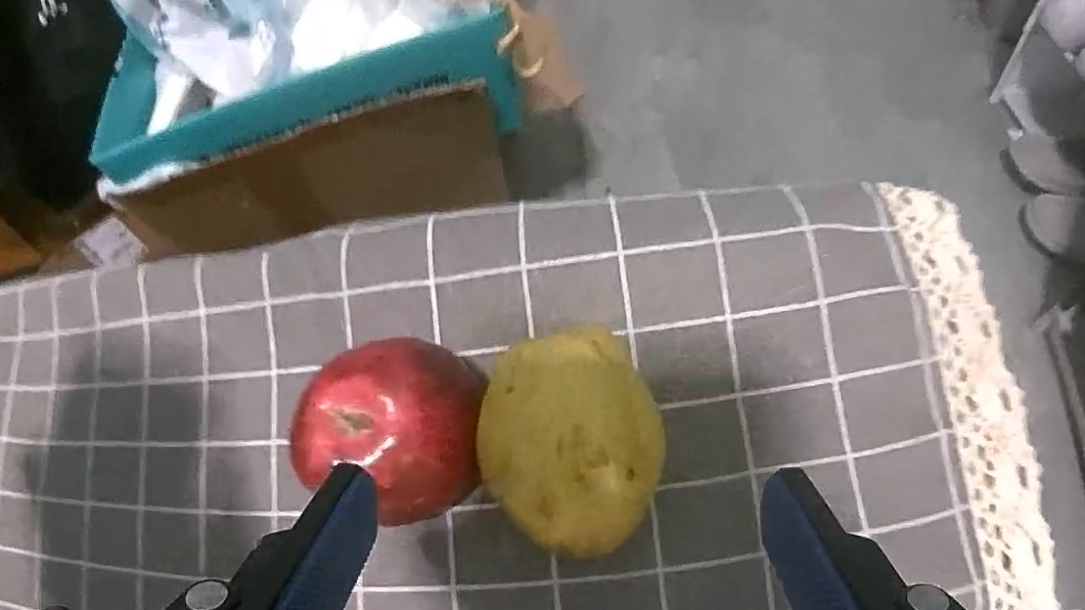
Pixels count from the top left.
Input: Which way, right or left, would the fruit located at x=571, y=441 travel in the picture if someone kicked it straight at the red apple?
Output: left
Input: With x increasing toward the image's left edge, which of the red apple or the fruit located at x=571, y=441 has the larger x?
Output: the red apple
